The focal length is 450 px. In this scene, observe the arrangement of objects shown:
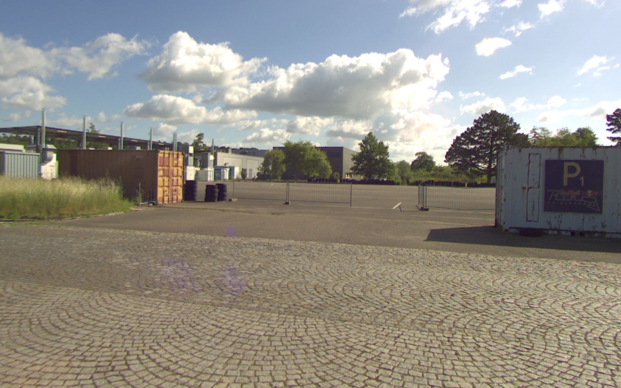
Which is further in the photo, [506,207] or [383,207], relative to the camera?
[383,207]

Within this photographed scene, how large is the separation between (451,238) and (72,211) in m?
12.6

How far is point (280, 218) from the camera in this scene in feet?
51.6

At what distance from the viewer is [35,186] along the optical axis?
53.9 ft

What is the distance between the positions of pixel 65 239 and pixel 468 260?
877cm

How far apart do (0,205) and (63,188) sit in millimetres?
2526

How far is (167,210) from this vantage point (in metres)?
18.0

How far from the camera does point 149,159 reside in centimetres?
2134

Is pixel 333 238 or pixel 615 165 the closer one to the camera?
pixel 333 238

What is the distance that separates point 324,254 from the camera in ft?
29.9

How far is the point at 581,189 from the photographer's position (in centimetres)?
1359

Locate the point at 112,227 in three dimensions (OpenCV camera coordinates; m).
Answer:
(-5.80, 0.94, 13.01)

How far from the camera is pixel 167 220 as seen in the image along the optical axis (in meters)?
14.7

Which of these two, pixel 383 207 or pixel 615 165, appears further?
pixel 383 207

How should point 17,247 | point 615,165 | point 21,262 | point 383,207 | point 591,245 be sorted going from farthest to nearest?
point 383,207 → point 615,165 → point 591,245 → point 17,247 → point 21,262

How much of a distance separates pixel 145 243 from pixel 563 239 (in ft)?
34.7

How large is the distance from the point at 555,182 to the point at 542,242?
2662 mm

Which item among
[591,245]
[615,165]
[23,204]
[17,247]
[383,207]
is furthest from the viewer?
[383,207]

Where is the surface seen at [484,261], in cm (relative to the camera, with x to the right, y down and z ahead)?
(332, 125, 895)

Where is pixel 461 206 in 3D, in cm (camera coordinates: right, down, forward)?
(764, 59, 2367)

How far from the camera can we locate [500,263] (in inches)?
347

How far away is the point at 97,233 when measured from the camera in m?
11.6

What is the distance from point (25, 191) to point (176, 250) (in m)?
10.3
